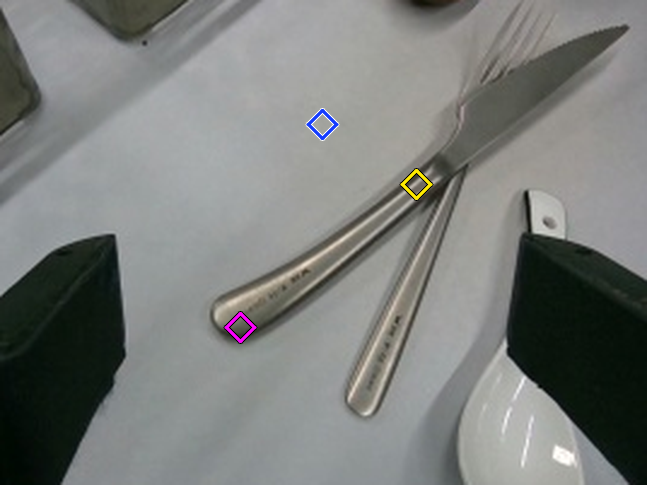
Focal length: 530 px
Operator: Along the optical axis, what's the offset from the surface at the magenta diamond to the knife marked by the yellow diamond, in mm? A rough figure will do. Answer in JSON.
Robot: {"value_mm": 31}
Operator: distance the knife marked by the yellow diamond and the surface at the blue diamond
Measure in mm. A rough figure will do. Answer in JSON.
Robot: {"value_mm": 48}
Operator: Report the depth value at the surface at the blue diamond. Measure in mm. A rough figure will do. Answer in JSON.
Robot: {"value_mm": 227}
